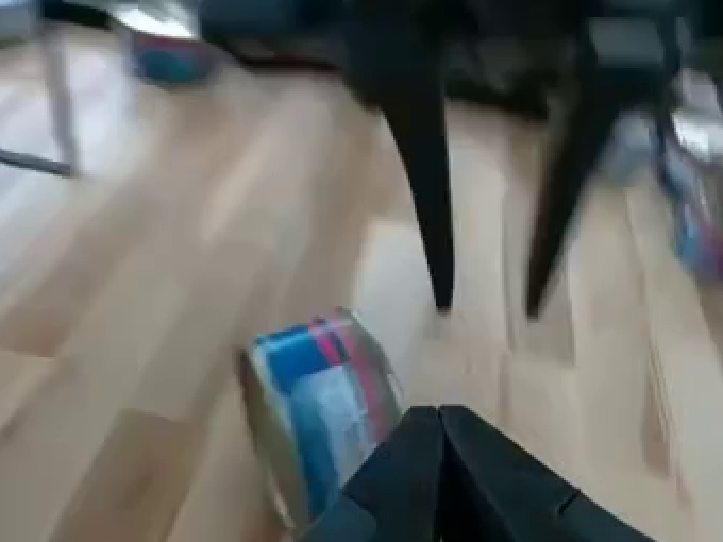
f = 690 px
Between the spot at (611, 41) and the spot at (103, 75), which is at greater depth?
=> the spot at (103, 75)
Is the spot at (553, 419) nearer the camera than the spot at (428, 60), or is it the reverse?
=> The spot at (428, 60) is nearer.
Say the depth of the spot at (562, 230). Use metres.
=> 0.200 m from the camera.
